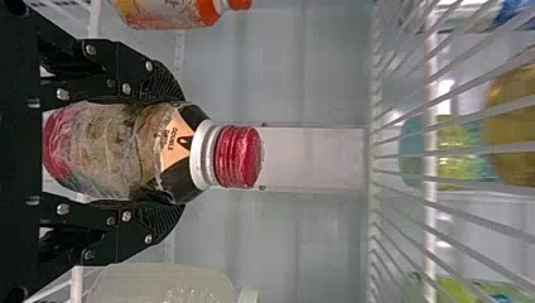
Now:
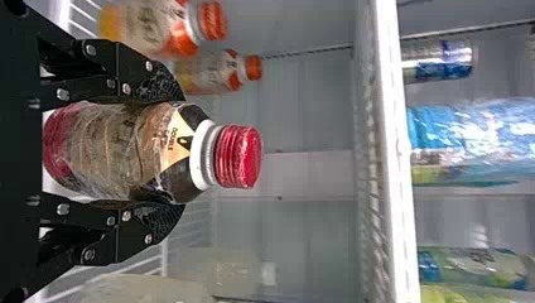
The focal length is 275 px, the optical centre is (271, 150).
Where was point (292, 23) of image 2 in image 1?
out of view
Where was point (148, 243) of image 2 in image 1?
on the gripper
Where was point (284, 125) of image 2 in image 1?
[274, 89]
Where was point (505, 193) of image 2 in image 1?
out of view
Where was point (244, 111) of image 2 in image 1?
[219, 66]
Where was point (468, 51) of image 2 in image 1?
out of view
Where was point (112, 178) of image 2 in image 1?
moved
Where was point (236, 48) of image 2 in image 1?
out of view
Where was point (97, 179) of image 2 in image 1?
moved
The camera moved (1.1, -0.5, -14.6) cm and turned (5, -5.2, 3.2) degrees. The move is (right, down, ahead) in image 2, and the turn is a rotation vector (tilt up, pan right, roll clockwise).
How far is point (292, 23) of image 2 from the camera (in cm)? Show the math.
Same point in image 1: out of view, so can't triangulate
Depth ≈ 43.6 cm
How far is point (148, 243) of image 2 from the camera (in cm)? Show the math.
Same point in image 1: it moves with the camera, so can't triangulate
Depth ≈ 14.1 cm
